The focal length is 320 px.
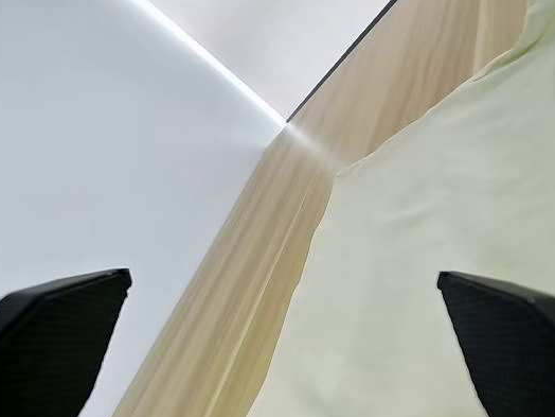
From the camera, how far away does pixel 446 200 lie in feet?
0.717

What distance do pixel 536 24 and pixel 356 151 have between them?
18.8cm

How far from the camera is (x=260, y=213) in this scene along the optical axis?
582 mm

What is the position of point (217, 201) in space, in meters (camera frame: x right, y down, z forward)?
(-0.150, -0.017, 0.806)

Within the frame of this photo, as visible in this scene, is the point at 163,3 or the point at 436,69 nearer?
the point at 436,69

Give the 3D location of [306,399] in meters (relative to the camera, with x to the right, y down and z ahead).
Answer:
(0.020, 0.129, 0.204)

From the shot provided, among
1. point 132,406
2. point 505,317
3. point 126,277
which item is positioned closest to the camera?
point 505,317

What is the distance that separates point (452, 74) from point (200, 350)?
0.426 metres

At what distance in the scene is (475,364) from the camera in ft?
0.241

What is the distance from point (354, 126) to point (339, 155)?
0.165ft

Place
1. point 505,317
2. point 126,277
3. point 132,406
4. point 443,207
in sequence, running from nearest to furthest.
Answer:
point 505,317 → point 126,277 → point 443,207 → point 132,406

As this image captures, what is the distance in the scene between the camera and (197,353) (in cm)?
41.3

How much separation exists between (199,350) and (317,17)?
76.8cm

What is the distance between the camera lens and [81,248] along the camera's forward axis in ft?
2.024

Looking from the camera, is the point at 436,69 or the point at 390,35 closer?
the point at 436,69

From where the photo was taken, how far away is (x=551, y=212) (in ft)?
0.509

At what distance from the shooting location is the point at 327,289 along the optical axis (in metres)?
0.263

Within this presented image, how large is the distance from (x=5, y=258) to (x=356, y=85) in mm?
670

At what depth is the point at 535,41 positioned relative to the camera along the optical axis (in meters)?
0.242

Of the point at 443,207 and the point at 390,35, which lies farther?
the point at 390,35

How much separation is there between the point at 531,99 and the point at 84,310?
0.875ft

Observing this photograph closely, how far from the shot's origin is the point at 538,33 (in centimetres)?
24.3

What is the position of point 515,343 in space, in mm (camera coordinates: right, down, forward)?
(47, 26, 60)
